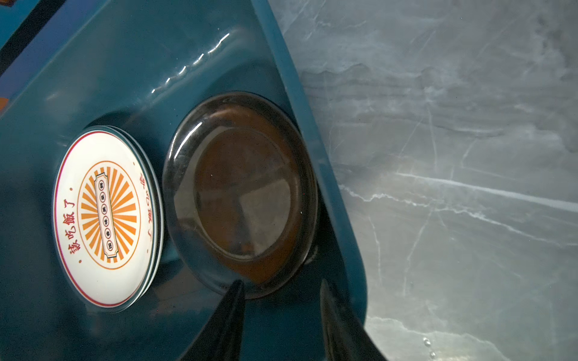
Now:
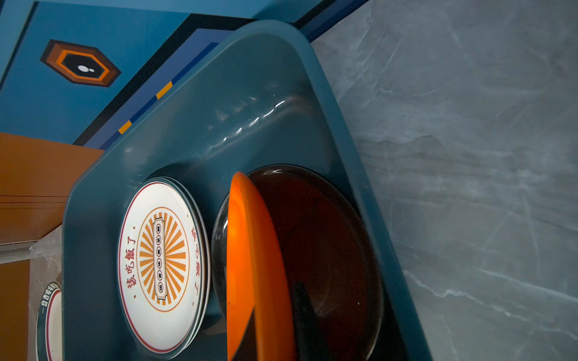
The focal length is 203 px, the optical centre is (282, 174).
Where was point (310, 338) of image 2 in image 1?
on the gripper
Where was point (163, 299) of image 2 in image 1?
[113, 256]
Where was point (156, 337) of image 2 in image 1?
[108, 294]
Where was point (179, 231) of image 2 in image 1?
[126, 183]
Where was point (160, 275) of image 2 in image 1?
[108, 233]
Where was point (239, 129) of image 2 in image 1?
[183, 68]
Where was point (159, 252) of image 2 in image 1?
[104, 209]
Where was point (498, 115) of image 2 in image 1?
[412, 41]
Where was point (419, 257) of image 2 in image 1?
[352, 171]
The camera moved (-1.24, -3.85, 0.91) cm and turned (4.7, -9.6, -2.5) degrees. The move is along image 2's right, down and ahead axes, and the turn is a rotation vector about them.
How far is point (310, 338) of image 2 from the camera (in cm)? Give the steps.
Same point in image 1: it moves with the camera, so can't triangulate
Depth by eye ≈ 6.1 cm
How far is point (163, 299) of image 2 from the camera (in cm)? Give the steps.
Same point in image 1: (113, 256)
Lens distortion: small, but non-square pixels can throw off triangulation
Depth by eye ≈ 23.3 cm
